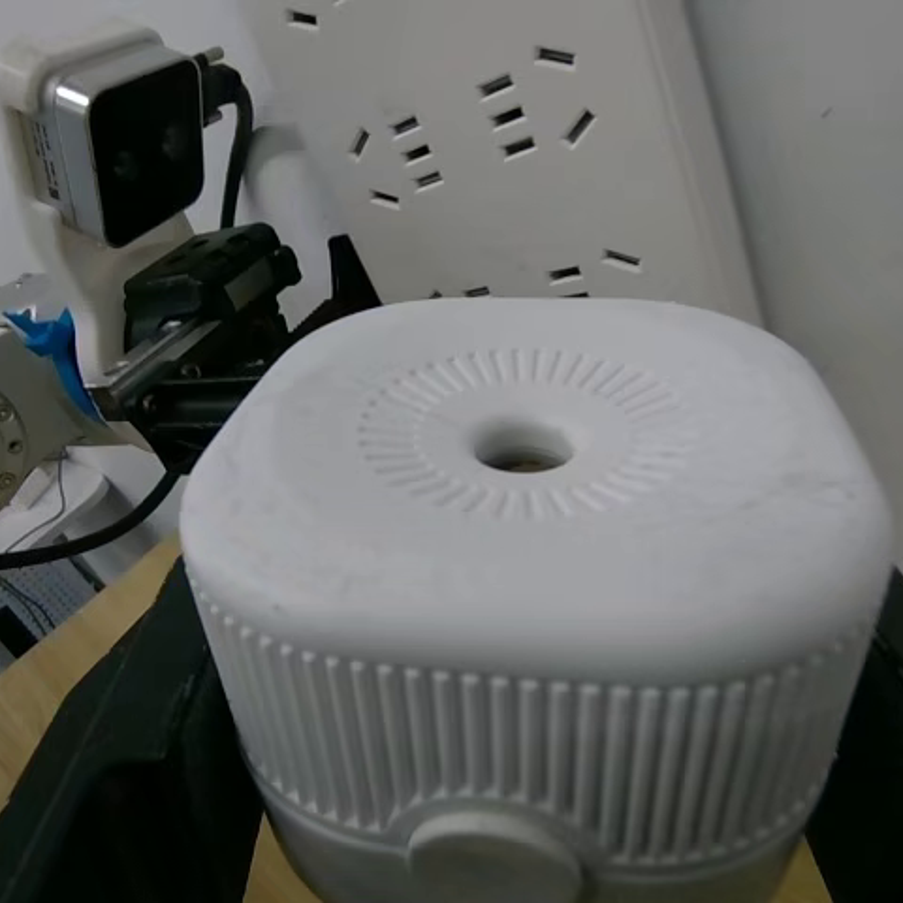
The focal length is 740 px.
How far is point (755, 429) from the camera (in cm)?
6.4
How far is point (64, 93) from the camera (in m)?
0.16
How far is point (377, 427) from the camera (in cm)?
6.7
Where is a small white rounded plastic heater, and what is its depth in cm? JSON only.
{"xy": [538, 559], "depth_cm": 5.5}
